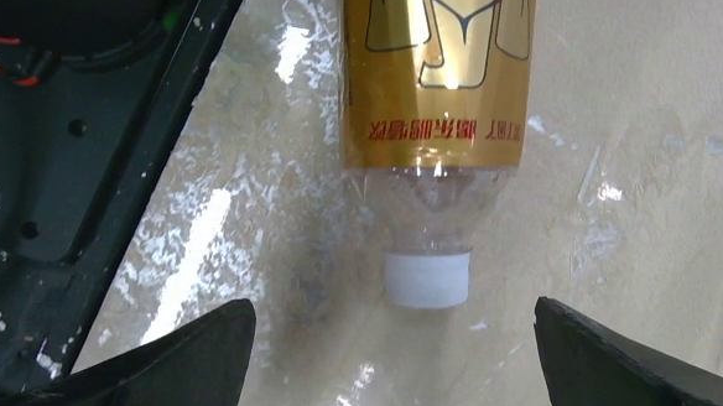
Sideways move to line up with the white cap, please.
0.9 cm right
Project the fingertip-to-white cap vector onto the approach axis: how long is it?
1.2 cm
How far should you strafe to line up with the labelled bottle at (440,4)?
1.3 cm right
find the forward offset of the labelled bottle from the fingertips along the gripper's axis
5.4 cm
